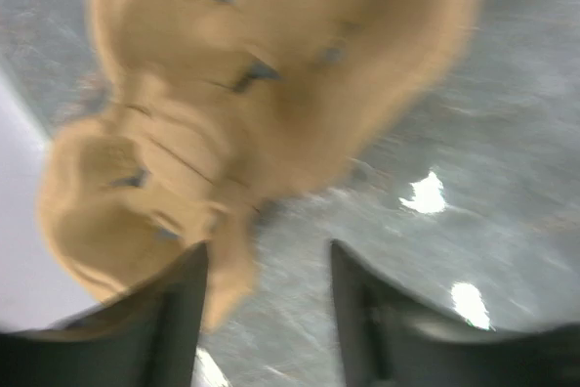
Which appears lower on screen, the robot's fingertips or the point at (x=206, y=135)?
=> the robot's fingertips
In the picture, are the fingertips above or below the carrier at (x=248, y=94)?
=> below
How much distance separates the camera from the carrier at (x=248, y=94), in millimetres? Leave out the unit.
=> 149
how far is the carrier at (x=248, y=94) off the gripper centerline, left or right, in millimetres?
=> left 8
